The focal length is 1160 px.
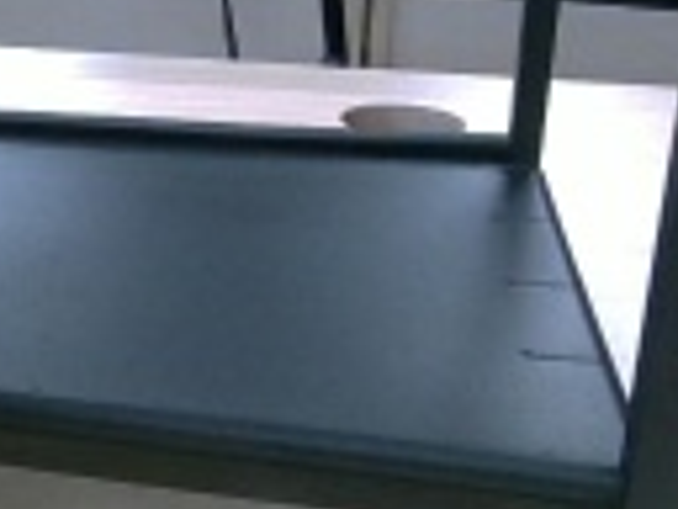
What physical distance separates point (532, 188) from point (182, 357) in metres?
0.18

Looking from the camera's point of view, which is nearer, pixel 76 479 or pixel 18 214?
pixel 76 479

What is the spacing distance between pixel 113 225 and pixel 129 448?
0.11 m

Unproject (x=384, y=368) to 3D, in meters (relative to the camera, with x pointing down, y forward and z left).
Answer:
(0.028, 0.302, -0.010)

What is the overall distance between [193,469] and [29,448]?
0.04m

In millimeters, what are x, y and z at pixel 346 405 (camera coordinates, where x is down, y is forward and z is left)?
(35, 285, -1)

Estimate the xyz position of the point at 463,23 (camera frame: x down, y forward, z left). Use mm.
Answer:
(-302, 1545, -158)

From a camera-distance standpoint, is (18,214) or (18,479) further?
(18,214)

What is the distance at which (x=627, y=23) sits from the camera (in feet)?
5.04

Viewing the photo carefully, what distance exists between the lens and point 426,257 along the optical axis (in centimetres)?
36.9

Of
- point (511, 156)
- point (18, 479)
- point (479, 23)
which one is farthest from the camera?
point (479, 23)

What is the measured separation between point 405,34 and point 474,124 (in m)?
1.06

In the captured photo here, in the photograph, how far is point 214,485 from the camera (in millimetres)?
276

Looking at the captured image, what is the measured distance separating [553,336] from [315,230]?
0.290 ft

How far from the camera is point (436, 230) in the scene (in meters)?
0.39

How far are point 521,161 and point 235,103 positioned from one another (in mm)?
148

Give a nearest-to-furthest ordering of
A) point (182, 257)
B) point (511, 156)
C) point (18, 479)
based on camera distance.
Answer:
point (18, 479) → point (182, 257) → point (511, 156)

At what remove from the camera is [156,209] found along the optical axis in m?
0.39

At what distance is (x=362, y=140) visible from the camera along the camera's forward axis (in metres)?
0.45

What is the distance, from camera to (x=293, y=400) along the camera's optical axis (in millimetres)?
284

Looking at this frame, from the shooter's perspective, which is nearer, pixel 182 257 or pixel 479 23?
pixel 182 257

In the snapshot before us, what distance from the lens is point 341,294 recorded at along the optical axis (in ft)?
1.11

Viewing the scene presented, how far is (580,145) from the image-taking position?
0.54m
